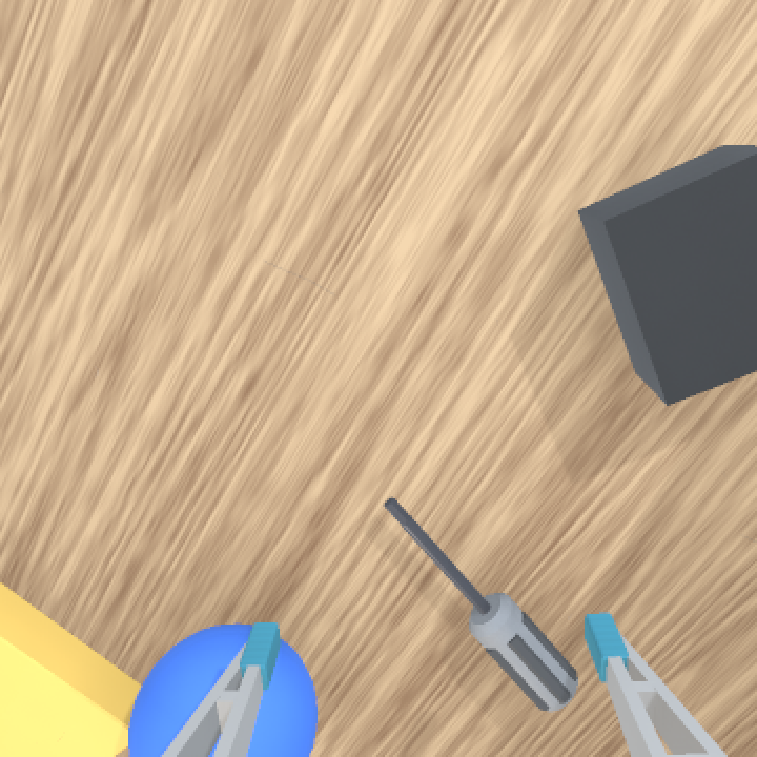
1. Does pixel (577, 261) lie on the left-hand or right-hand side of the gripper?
Right
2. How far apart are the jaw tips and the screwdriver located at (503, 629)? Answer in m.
0.067 m
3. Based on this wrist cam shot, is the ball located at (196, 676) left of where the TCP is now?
Yes
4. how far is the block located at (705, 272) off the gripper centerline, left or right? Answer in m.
Right: 0.076 m
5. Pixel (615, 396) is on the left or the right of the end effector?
Right
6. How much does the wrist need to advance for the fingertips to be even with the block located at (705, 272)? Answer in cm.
3.1 cm
